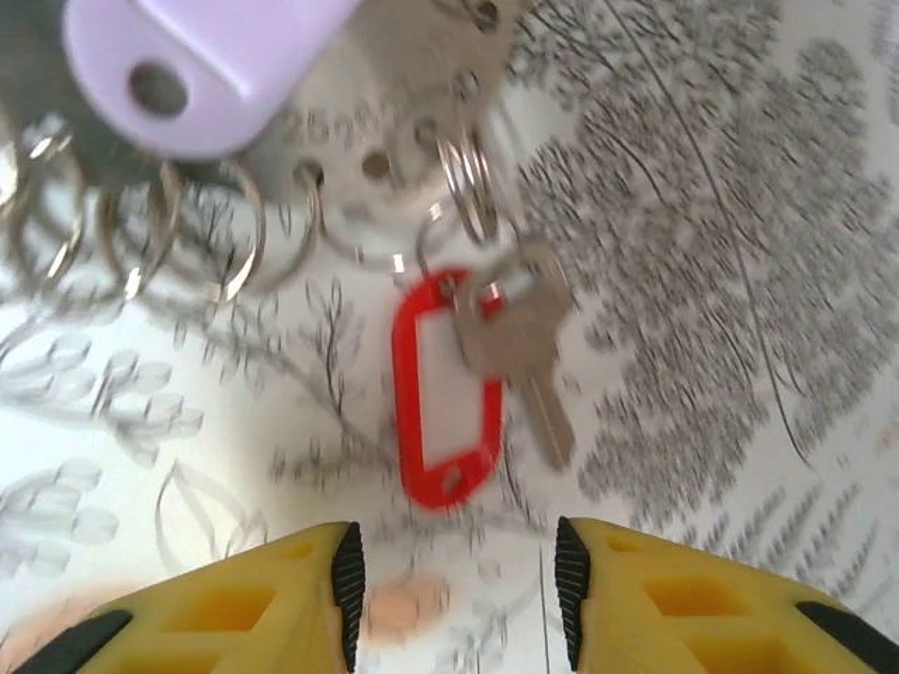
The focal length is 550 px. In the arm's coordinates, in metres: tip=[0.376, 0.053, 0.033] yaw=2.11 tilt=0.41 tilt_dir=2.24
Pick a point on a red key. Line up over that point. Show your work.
Red key: at (447, 483)
Where the gripper would land: (426, 491)
Error right in the picture ~ 0.004 m
Error up in the picture ~ 0.000 m
Picture right, in the arm's axes = (cos(yaw), sin(yaw)) = (cos(2.11), sin(2.11)) = (-0.513, 0.858)
Picture up, in the arm's axes = (-sin(yaw), cos(yaw)) = (-0.858, -0.513)
Move = error right * picture right + error up * picture up = 0.004 * (-0.513, 0.858) + 0.000 * (-0.858, -0.513) = (-0.002, 0.003) m
Target = tip + move = (0.376, 0.053) + (-0.002, 0.003) = (0.374, 0.056) m
Length of the move = sqrt((-0.002)**2 + 0.003**2) = 0.004 m
Lined up to begin with (within 0.02 m)? 0.004 < 0.02, so yes
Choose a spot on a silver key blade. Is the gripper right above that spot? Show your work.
Silver key blade: at (548, 414)
Where the gripper would land: (426, 491)
Error right in the picture ~ 0.028 m
Error up in the picture ~ 0.009 m
Picture right, in the arm's axes = (cos(yaw), sin(yaw)) = (cos(2.11), sin(2.11)) = (-0.513, 0.858)
Picture up, in the arm's axes = (-sin(yaw), cos(yaw)) = (-0.858, -0.513)
Move = error right * picture right + error up * picture up = 0.028 * (-0.513, 0.858) + 0.009 * (-0.858, -0.513) = (-0.022, 0.019) m
Target = tip + move = (0.376, 0.053) + (-0.022, 0.019) = (0.354, 0.072) m
Length of the move = sqrt((-0.022)**2 + 0.019**2) = 0.029 m
Lined up (within 0.02 m)? 0.029 >= 0.02, so no
